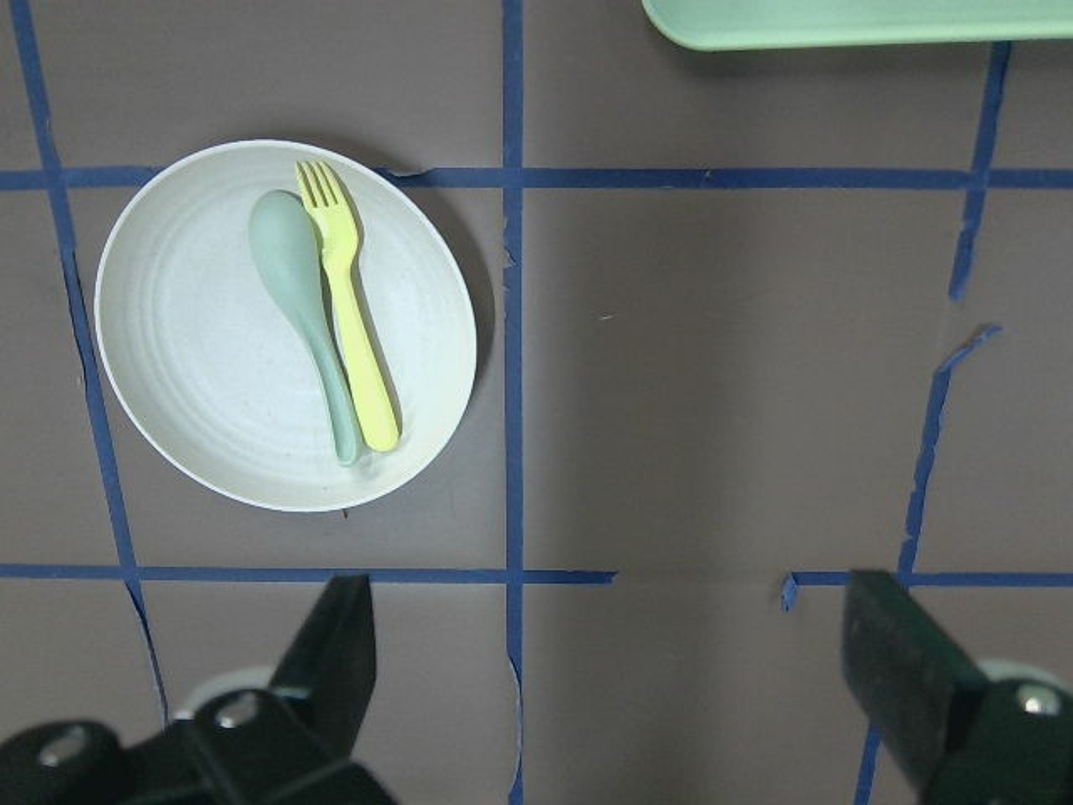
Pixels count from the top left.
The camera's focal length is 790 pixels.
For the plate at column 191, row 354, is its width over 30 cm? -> no
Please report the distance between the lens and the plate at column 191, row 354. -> 43.5 cm
